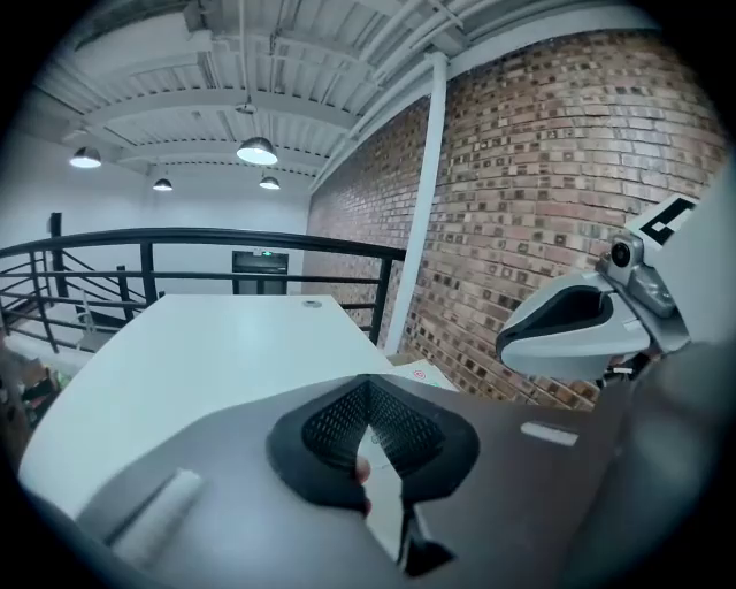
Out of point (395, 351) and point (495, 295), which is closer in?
point (495, 295)
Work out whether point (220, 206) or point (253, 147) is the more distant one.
point (220, 206)
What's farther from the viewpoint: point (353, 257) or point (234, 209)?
point (234, 209)
